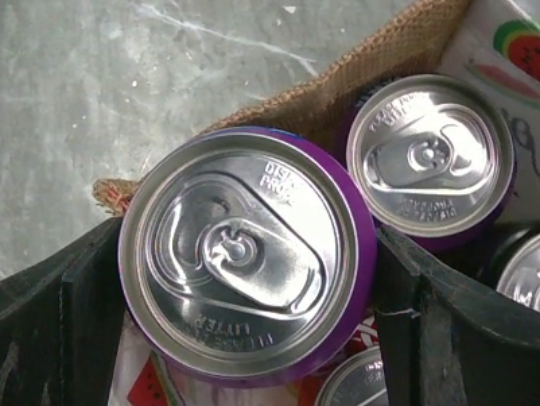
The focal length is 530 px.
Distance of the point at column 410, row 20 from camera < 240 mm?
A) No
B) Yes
B
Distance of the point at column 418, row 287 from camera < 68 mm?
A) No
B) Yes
A
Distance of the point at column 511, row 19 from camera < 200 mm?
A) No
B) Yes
B
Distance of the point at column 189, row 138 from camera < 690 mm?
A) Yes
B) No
A
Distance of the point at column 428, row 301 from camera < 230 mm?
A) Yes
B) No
A
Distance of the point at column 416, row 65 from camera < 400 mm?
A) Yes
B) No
A
